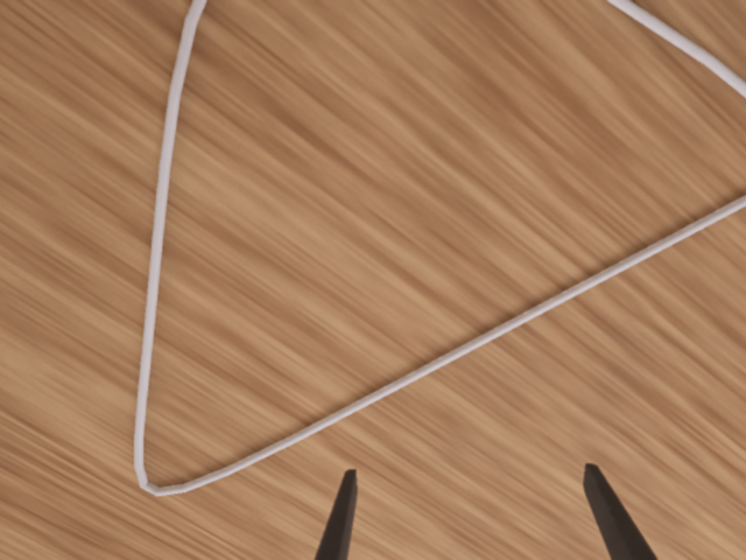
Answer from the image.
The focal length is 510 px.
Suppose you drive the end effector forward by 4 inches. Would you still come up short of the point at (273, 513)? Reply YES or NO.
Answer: NO
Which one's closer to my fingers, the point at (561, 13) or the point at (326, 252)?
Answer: the point at (326, 252)
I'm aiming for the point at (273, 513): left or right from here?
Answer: left
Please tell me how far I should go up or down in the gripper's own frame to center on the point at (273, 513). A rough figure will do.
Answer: down by 3 inches
